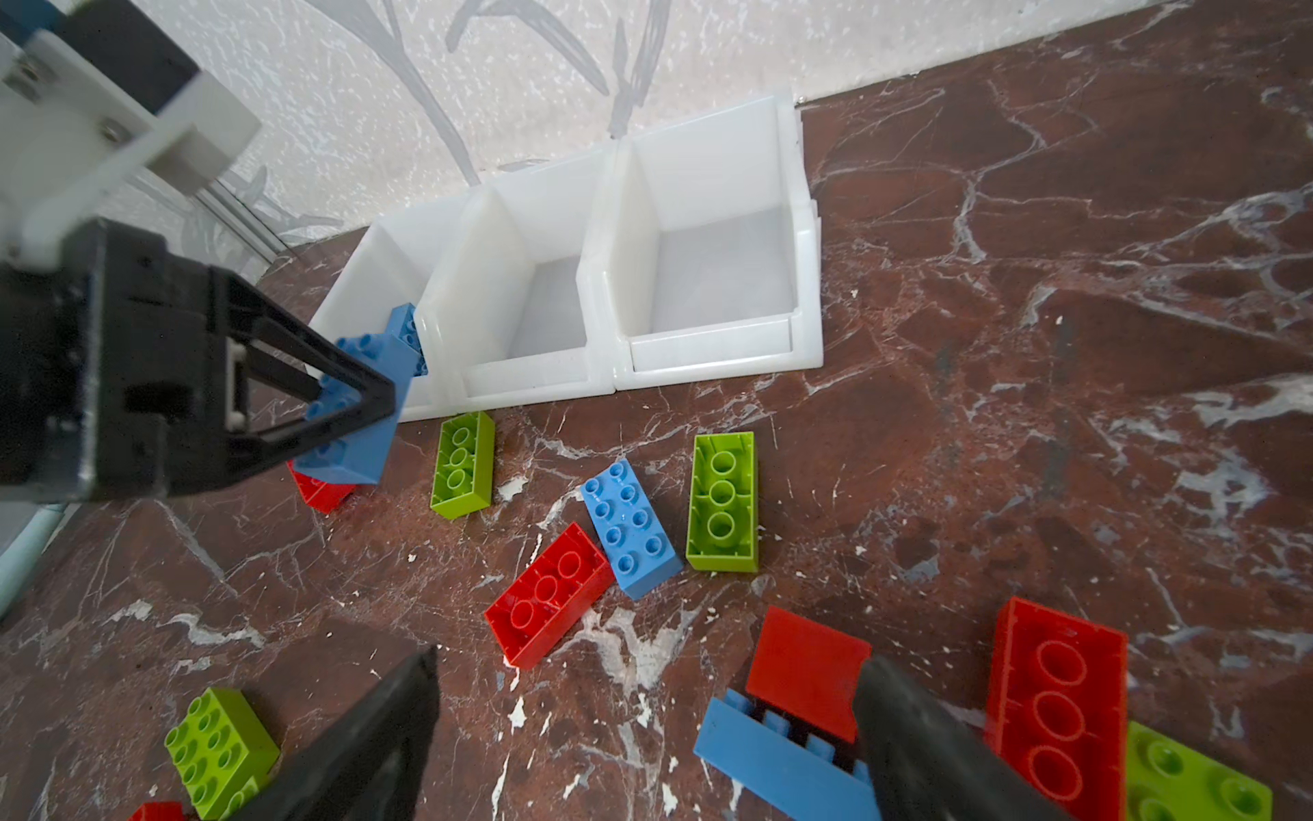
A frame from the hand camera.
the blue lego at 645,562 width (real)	0.031 meters
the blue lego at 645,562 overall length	0.065 meters
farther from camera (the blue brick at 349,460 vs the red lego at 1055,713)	the blue brick
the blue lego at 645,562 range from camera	0.230 meters
